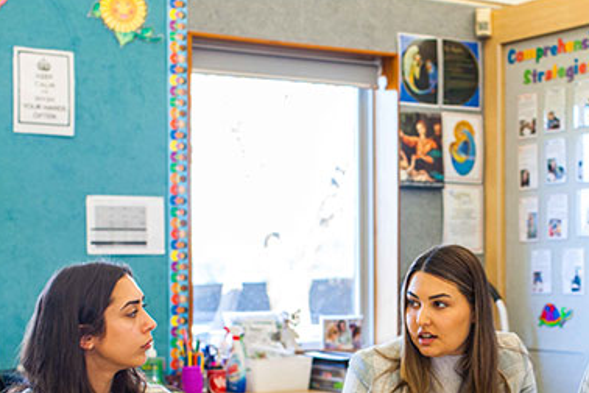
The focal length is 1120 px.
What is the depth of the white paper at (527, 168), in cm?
463.3
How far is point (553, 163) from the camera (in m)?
4.508
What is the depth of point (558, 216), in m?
4.500
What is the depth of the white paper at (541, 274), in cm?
456.2
